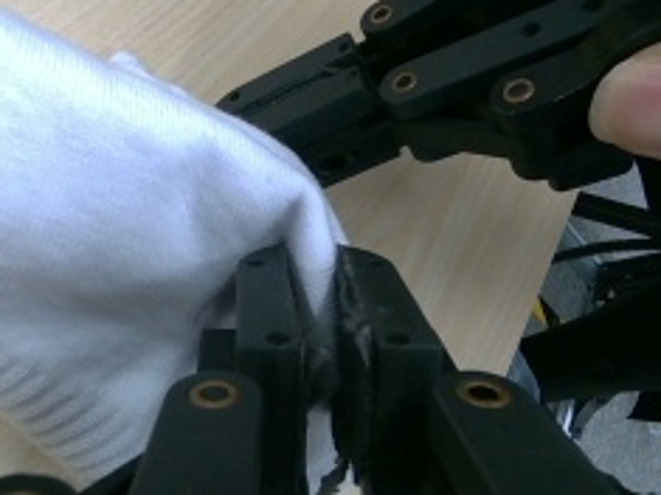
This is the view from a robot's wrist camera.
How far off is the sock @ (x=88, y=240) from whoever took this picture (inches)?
roughly 3 in
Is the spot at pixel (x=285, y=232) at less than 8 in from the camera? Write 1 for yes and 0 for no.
1
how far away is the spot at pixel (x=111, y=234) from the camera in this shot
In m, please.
roughly 0.08 m
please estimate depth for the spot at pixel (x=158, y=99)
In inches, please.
roughly 3 in
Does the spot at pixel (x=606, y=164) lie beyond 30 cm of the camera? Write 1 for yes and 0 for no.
0
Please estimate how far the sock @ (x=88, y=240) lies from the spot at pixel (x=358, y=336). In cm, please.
roughly 4 cm
